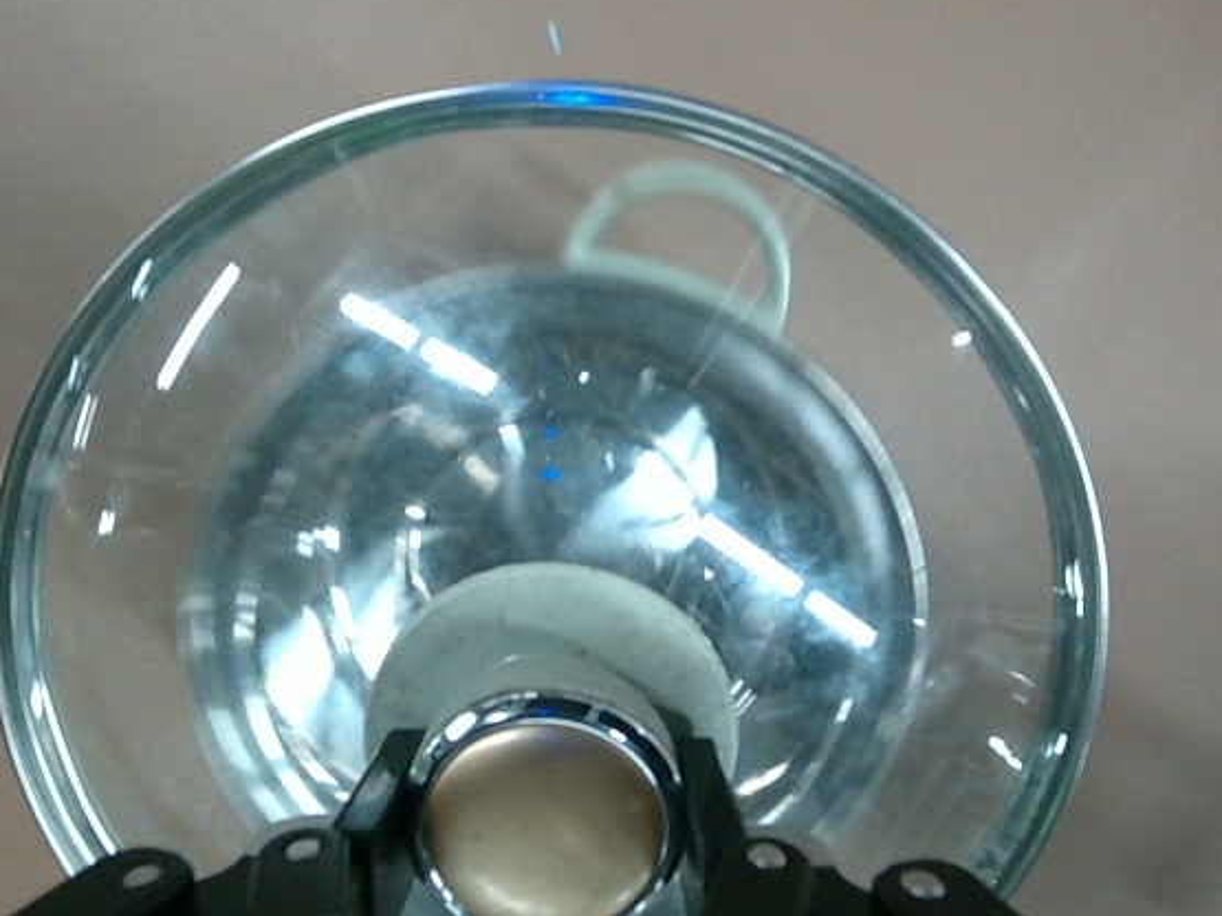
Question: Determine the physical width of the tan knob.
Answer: 3.6 cm.

